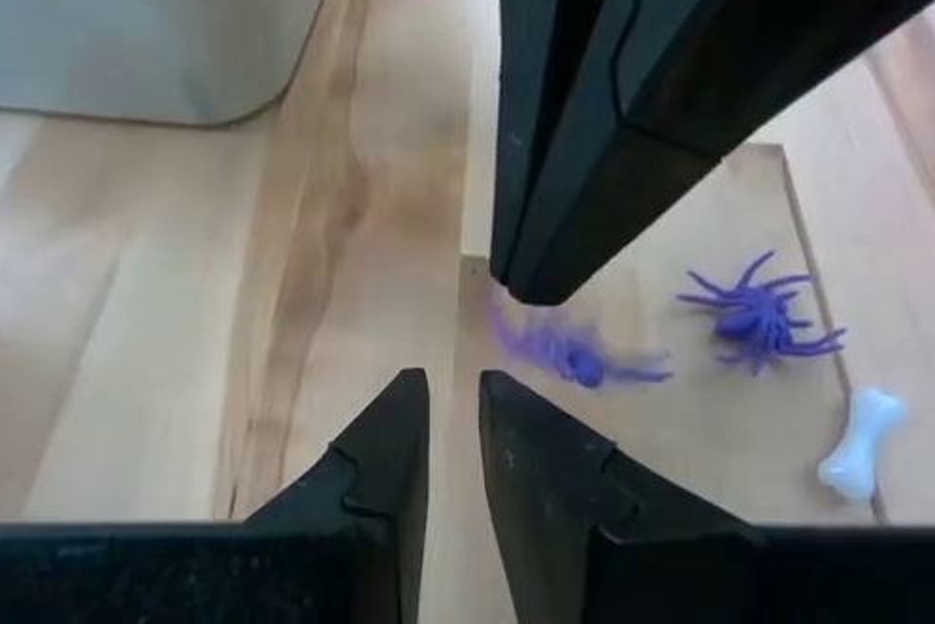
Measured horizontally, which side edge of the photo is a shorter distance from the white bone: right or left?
right

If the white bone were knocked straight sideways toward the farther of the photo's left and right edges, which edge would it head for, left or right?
left

